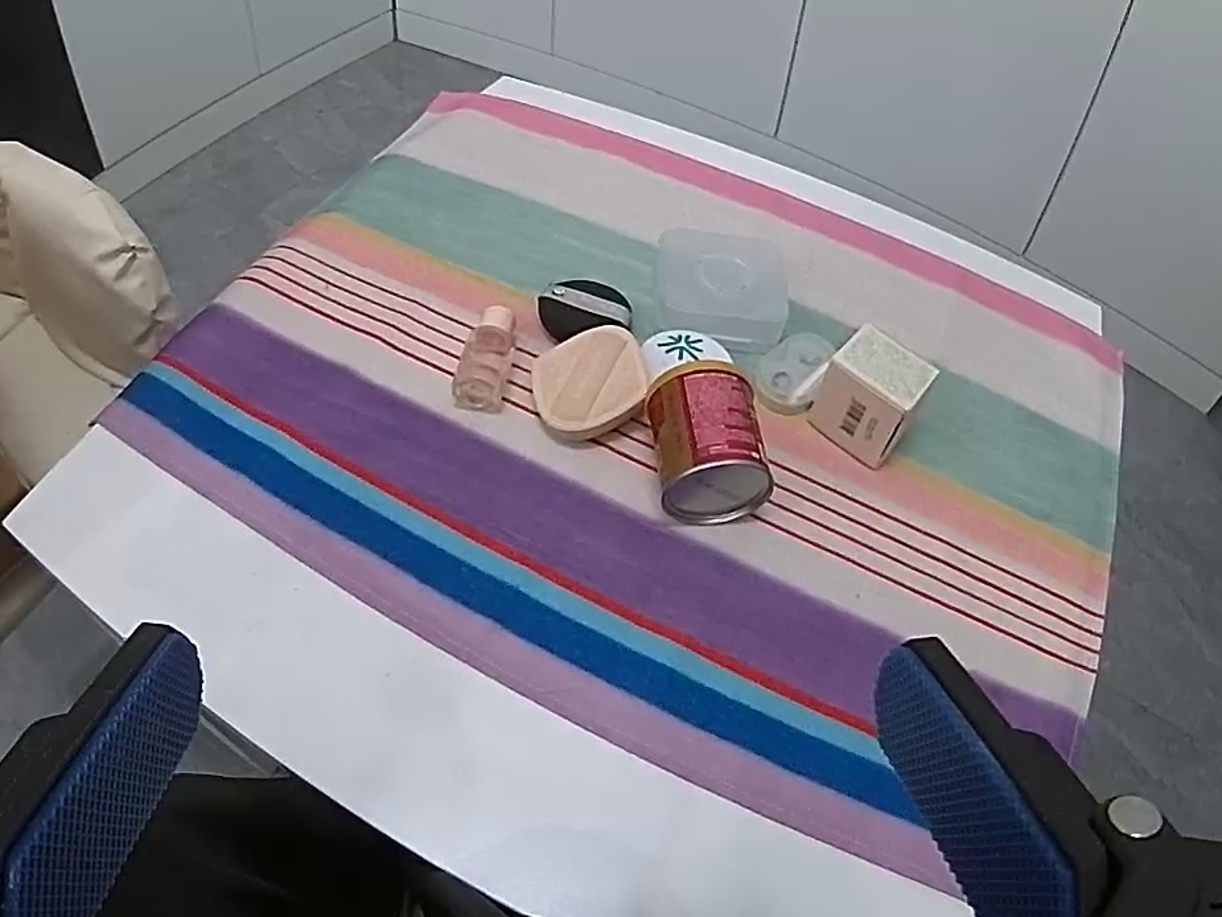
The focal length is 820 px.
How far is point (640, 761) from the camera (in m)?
0.33
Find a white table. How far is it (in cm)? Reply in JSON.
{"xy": [424, 745], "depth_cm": 32.9}
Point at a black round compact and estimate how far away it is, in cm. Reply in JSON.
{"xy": [585, 305], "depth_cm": 47.4}
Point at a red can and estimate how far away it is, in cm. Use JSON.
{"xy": [707, 438], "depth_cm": 37.2}
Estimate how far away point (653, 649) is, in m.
0.36
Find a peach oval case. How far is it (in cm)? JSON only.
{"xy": [592, 385], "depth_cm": 43.0}
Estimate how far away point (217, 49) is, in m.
1.33
